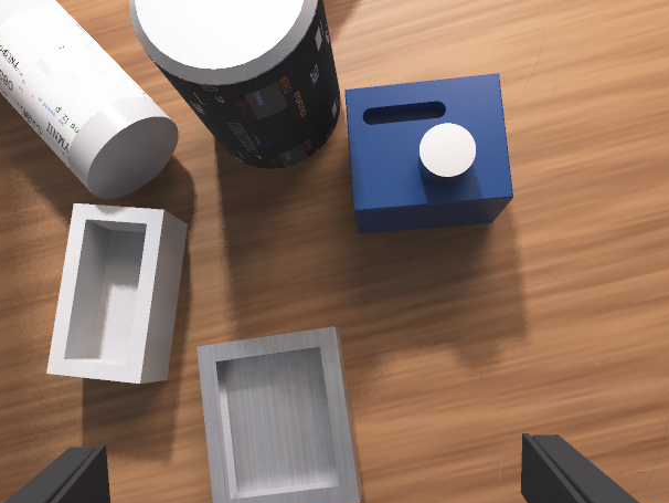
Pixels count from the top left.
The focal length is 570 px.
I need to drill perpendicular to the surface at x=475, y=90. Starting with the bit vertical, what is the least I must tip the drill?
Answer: 0 degrees
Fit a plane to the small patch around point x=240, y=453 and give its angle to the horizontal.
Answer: 0 degrees
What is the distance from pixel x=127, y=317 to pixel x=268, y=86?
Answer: 15 cm
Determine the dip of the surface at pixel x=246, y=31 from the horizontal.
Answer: 0 degrees
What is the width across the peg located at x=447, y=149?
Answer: 2 cm
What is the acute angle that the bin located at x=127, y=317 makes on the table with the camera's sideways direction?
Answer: 85 degrees
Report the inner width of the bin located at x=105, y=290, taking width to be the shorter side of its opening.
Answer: 3 cm
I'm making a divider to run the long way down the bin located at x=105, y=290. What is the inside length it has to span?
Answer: 7 cm
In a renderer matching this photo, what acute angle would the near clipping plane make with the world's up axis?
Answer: 79 degrees
